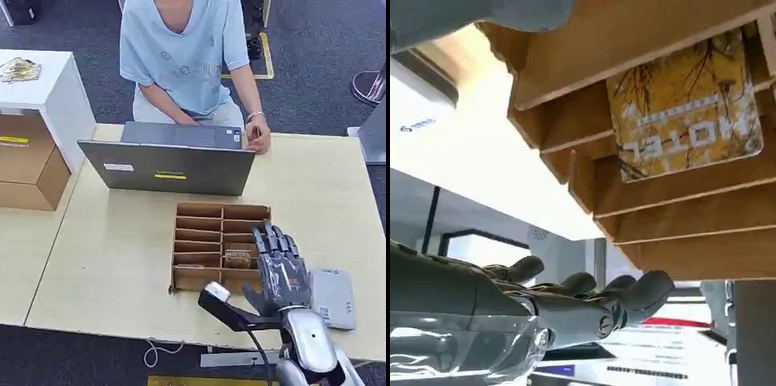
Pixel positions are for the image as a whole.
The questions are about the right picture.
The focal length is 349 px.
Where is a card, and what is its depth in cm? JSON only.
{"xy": [687, 108], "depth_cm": 12.9}
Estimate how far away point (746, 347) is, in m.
0.236
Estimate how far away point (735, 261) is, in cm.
19.6
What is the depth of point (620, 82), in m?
0.144
